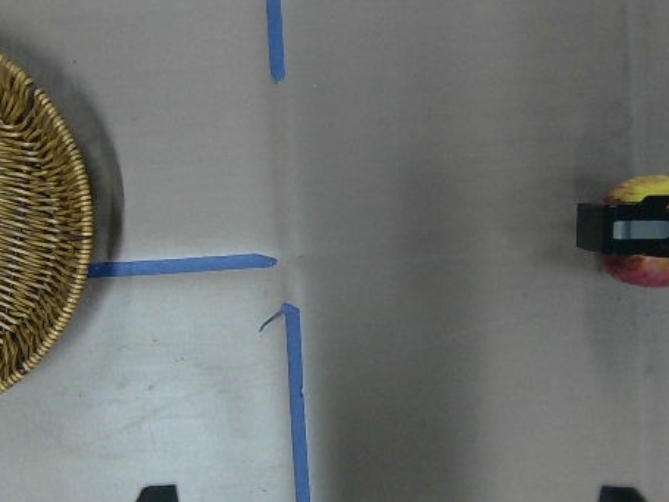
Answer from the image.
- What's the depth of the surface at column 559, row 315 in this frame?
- 47.0 centimeters
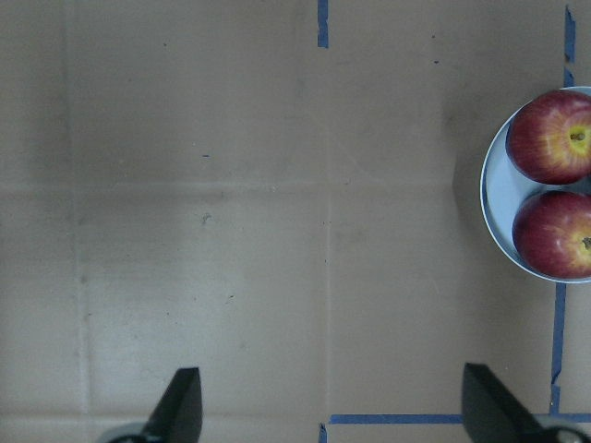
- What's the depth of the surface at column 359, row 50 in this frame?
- 40.6 centimeters
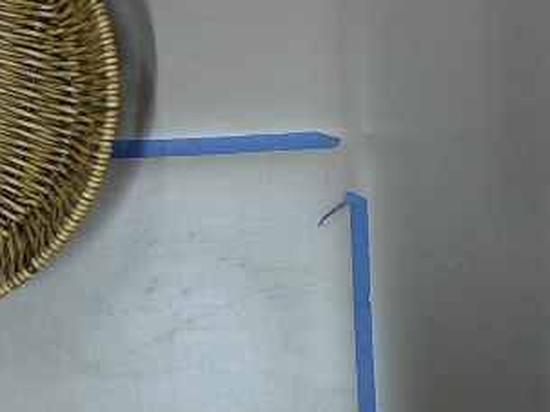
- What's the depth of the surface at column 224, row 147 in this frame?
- 48.1 centimeters
